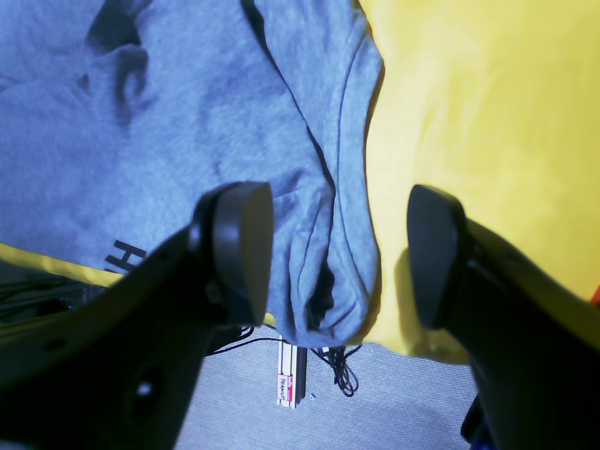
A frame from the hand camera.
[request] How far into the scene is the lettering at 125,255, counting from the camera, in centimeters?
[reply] The camera is 30.2 cm from the lettering at 125,255.
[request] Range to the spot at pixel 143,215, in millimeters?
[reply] About 296 mm from the camera.
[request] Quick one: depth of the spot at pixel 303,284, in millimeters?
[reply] I'd estimate 233 mm.
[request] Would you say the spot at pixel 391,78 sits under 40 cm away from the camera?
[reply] yes
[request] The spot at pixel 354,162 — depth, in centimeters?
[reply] Depth: 22.9 cm.
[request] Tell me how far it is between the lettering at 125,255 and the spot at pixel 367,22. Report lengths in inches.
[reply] Somewhere around 10.2 in.
